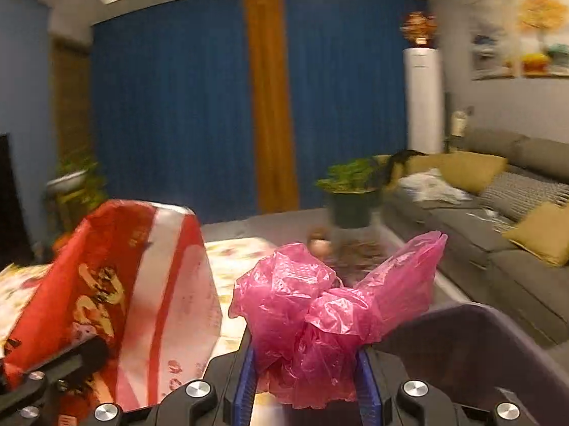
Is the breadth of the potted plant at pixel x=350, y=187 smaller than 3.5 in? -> No
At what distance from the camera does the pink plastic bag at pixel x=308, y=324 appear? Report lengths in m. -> 0.094 m or so.
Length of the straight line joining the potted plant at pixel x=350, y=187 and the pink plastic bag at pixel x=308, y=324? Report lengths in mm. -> Looks like 1208 mm.
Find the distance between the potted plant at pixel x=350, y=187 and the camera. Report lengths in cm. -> It's 125.0 cm away.
